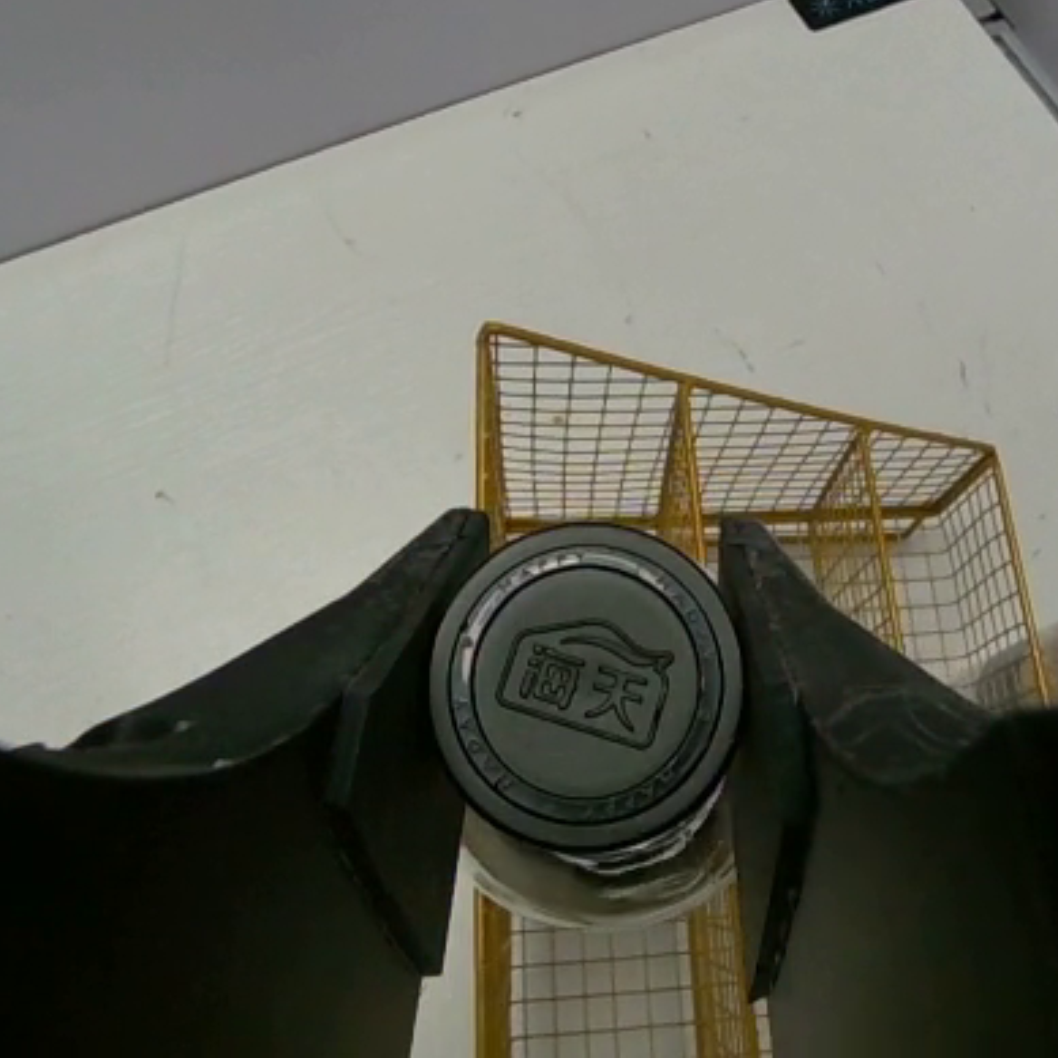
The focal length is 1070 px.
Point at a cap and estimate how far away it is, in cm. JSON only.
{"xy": [588, 664], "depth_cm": 10.8}
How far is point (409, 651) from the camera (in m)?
0.098
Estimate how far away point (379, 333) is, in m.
0.592
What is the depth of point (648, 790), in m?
0.104
